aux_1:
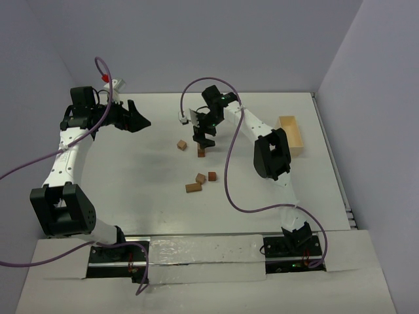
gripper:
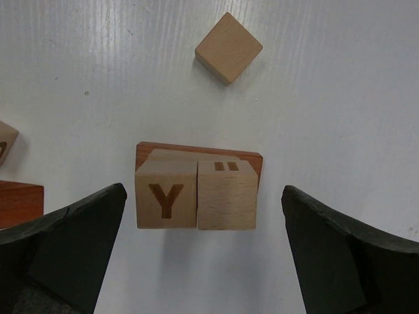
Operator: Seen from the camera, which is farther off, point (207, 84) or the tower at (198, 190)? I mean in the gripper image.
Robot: The more distant is point (207, 84).
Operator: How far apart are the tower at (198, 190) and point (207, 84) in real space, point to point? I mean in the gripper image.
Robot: It's about 3.6 inches.
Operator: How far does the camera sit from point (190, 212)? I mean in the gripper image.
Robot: That's 5.4 inches.
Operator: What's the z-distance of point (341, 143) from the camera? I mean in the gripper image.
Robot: Maybe 8.2 inches.
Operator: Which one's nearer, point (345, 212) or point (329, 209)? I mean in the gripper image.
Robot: Looks like point (329, 209).
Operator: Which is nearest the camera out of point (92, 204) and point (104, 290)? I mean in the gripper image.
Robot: Should be point (92, 204).
